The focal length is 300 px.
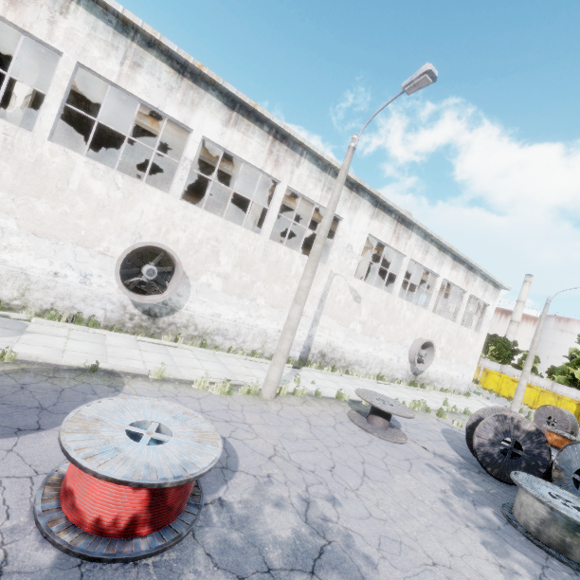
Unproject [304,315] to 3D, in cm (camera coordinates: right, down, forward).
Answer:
(75, 126, 1552)

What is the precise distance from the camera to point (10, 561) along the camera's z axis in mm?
3006

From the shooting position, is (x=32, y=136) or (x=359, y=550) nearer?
(x=359, y=550)

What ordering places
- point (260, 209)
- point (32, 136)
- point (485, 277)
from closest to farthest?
point (32, 136) < point (260, 209) < point (485, 277)

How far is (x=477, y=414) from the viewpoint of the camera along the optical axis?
10426 millimetres

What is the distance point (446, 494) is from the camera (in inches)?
291

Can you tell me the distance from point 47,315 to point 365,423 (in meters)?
10.9

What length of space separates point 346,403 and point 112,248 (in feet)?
34.1

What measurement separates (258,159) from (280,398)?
9.60 m

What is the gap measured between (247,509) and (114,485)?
7.08 ft

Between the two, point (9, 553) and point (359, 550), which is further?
point (359, 550)

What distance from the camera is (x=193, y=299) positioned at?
489 inches

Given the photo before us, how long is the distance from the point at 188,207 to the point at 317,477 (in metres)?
9.97

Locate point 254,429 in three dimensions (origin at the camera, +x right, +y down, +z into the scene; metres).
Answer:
(-0.85, 3.33, 7.31)

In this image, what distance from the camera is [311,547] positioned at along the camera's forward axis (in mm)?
4414

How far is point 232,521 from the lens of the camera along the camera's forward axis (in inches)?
173

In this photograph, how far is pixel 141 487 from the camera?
131 inches

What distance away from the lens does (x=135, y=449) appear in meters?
3.83

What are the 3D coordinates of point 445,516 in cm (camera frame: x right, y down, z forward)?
(325, 472, 639)

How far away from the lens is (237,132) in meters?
12.2

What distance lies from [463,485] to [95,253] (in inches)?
521

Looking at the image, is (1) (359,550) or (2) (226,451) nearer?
(1) (359,550)

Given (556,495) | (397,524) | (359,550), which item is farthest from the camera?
(556,495)
